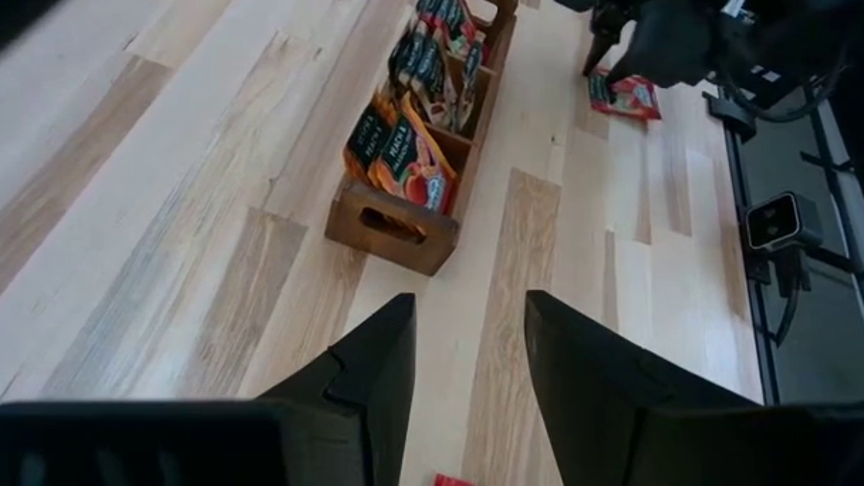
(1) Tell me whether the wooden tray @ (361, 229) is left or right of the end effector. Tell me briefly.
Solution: In the photo, the wooden tray @ (361, 229) is found to the left of the gripper.
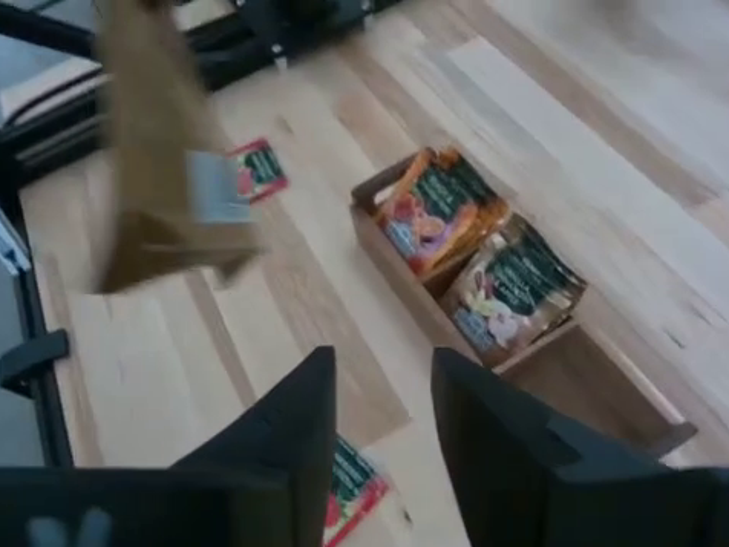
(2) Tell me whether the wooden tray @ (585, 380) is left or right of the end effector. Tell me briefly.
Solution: In the photo, the wooden tray @ (585, 380) is found to the right of the gripper.
